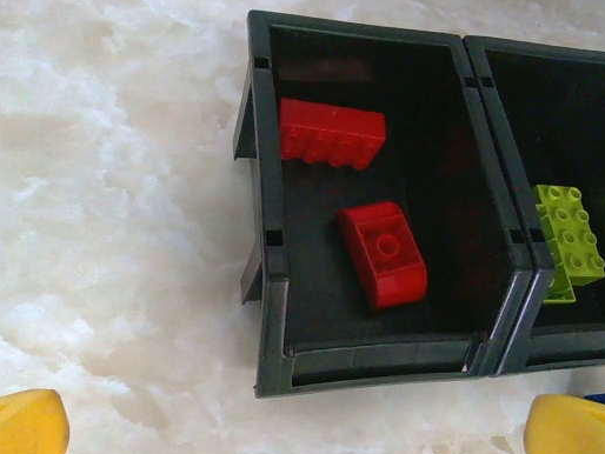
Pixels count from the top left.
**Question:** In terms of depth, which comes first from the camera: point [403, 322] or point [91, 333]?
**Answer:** Point [91, 333], by the look of it.

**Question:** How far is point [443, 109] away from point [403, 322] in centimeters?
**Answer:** It's about 12 cm.

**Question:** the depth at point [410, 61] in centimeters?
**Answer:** Roughly 26 cm from the viewpoint.

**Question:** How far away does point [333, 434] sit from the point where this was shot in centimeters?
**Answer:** Around 23 cm.

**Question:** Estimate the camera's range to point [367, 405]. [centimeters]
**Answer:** The camera is 24 cm from point [367, 405].

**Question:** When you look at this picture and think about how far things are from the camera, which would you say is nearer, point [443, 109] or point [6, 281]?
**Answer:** Point [6, 281] is in front.

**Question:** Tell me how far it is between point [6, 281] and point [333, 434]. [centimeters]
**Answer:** 18 cm or so.

